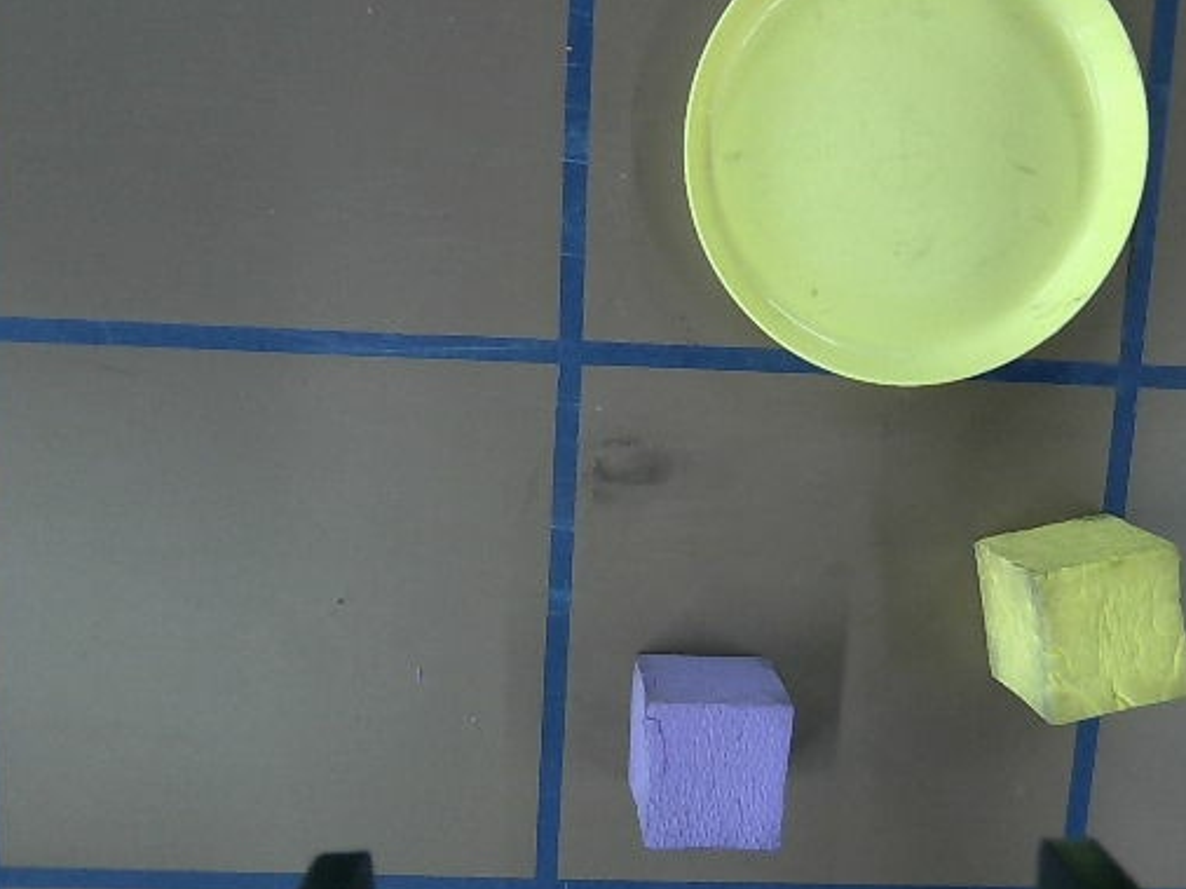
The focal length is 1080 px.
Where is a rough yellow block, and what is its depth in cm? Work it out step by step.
Pixel: (1084, 613)
Endpoints: (1072, 521), (1099, 714)
Apparent span = √((1099 − 1072)² + (714 − 521)²) = 195 px
Actual span ≈ 7.9 cm
Distance = focal length × actual span / apparent span = 1080 × 7.9 / 195 = 43.8 cm
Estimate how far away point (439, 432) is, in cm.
44.8
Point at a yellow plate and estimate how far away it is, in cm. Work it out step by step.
Pixel: (917, 125)
Endpoints: (685, 144), (1144, 144)
Apparent span = 1144 − 685 = 459 px
Actual span ≈ 18.1 cm
Distance = focal length × actual span / apparent span = 1080 × 18.1 / 459 = 42.6 cm
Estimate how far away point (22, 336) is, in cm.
43.5
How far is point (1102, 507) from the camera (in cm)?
46.6
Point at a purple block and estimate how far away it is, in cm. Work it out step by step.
Pixel: (713, 718)
Endpoints: (707, 847), (712, 657)
Apparent span = √((712 − 707)² + (847 − 657)²) = 190 px
Actual span ≈ 7.6 cm
Distance = focal length × actual span / apparent span = 1080 × 7.6 / 190 = 43.2 cm
